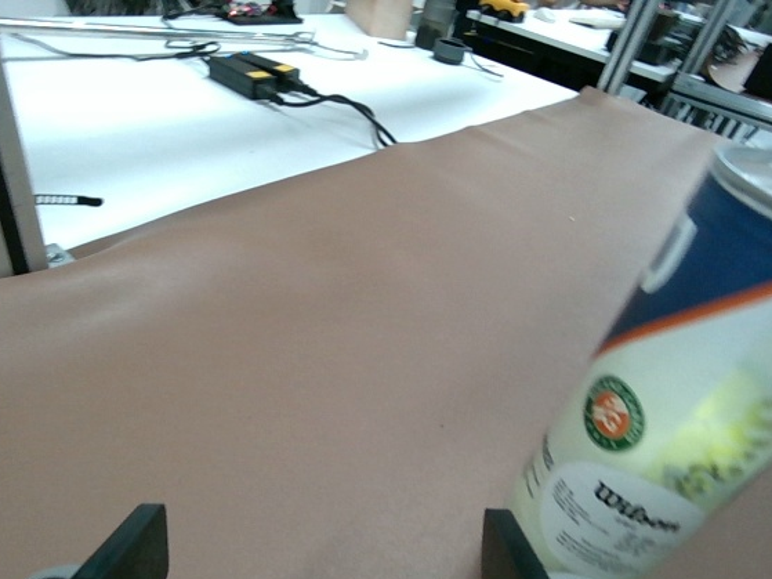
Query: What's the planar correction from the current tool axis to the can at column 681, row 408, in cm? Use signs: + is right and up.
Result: 12.1, 3.6
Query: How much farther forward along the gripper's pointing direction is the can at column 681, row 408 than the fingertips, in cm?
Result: 2.1
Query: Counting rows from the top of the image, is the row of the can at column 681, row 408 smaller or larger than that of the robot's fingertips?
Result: smaller
